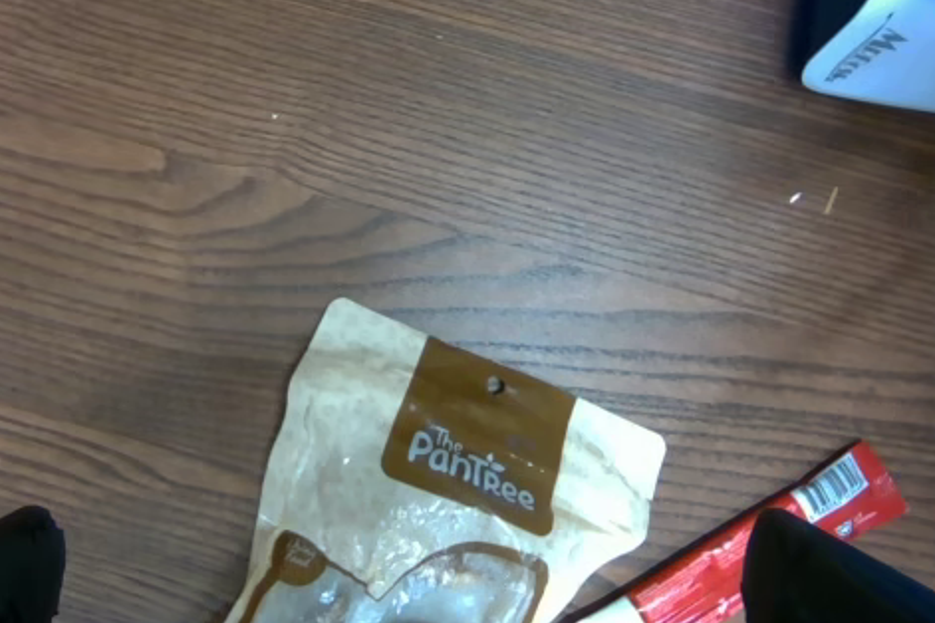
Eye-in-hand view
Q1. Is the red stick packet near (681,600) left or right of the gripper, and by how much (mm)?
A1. Best guess: 120 mm right.

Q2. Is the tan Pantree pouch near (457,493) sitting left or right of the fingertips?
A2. Pretty sure it's right.

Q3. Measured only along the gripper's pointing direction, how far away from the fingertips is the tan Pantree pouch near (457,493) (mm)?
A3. 120 mm or so.

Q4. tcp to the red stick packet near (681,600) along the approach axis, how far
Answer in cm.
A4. Close to 11.7 cm.

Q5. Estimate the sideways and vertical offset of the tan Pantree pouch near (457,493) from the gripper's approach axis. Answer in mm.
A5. You'd move 24 mm right and 95 mm down.

